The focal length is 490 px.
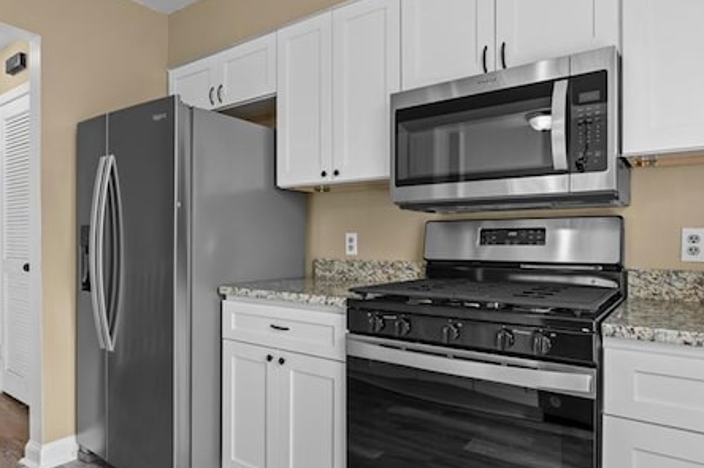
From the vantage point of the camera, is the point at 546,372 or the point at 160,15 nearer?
the point at 546,372

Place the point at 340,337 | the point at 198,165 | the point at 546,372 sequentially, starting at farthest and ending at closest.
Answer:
1. the point at 198,165
2. the point at 340,337
3. the point at 546,372

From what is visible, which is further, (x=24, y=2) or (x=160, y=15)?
(x=160, y=15)

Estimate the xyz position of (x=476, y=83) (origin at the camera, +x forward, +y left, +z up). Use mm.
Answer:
(1774, -450, 543)

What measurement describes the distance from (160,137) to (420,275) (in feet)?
4.33

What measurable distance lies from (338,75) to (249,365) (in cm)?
134

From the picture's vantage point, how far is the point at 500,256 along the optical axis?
1991mm

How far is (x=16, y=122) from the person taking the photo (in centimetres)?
363

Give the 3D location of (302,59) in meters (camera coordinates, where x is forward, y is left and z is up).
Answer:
(2.38, 0.24, 0.84)

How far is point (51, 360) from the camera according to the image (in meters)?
2.65

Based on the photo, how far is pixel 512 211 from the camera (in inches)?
80.7

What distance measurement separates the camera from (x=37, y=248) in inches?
104

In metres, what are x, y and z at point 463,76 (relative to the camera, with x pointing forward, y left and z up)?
(1.88, -0.43, 0.60)

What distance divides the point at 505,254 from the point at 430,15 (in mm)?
1004

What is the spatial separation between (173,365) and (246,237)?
658 mm

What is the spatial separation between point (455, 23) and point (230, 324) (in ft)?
5.19

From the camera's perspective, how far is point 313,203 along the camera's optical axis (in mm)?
2731

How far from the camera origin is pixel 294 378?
6.53 feet

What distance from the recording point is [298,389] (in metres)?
1.97

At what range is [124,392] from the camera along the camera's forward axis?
2396 mm

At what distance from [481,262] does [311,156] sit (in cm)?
92

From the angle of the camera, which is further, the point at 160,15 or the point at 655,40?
the point at 160,15

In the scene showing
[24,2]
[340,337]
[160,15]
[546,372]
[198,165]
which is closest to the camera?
[546,372]
